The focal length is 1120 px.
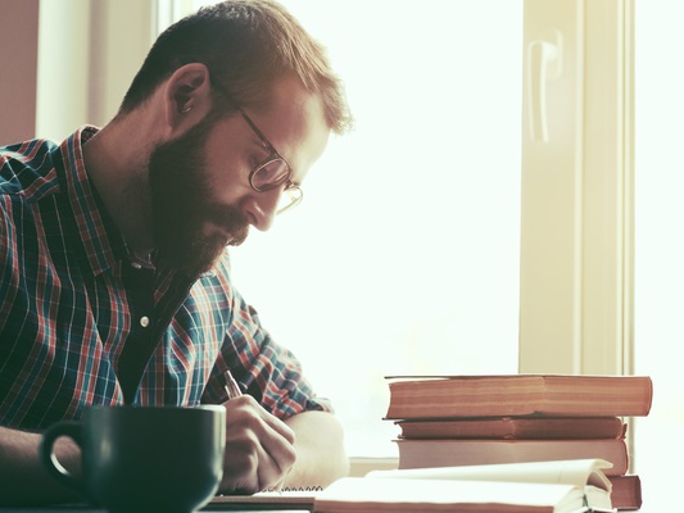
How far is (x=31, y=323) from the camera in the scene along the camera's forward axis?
4.42 ft

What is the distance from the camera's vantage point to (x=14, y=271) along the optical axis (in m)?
1.33

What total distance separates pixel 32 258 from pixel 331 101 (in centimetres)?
47

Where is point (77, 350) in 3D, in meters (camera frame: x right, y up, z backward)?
(-0.33, -0.12, -1.39)

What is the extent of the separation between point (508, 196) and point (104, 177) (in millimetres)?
751

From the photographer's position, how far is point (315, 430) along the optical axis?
1.63 metres

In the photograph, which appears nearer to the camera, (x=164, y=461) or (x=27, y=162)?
(x=164, y=461)

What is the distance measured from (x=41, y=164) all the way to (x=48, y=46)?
0.65 m

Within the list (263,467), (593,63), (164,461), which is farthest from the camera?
(593,63)

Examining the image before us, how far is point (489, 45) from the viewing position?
1.99 metres

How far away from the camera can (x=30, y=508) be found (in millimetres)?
1041

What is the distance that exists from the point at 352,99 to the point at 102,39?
0.51m

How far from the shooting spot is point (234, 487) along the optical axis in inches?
45.9

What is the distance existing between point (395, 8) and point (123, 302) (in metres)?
0.88

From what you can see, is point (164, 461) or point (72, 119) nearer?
point (164, 461)

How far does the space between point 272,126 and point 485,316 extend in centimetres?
62

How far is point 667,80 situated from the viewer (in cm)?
188

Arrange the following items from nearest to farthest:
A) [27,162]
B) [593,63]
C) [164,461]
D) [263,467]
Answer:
[164,461] → [263,467] → [27,162] → [593,63]

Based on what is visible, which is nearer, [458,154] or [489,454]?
[489,454]

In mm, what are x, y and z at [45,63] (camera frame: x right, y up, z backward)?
(-547, 356, -2060)

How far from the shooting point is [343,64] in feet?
6.83

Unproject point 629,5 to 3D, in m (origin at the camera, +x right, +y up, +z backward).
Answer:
(0.50, 0.43, -1.93)

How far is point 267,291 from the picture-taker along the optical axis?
2.09 metres
